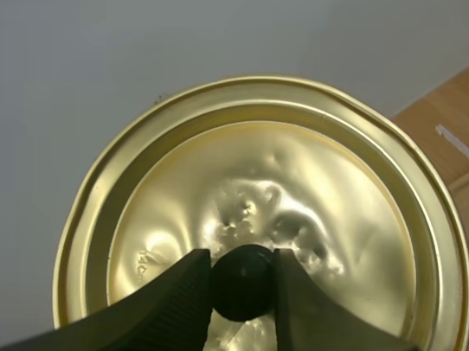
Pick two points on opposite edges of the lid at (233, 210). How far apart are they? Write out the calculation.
Physical span ~ 15.7 cm
Edges: (81, 188), (464, 245)
Span in pixels = sqrt((464 - 81)**2 + (245 - 188)**2) = 387 px
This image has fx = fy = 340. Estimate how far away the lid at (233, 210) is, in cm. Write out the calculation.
Depth = focal length * physical span / span in pixels = 340 * 15.7 / 387 = 13.8 cm
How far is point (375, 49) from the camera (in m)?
0.41
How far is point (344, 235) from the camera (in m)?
0.14
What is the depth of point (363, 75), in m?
0.43
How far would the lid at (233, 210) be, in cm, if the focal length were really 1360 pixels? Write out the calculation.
Depth = focal length * physical span / span in pixels = 1360 * 15.7 / 387 = 55.2 cm
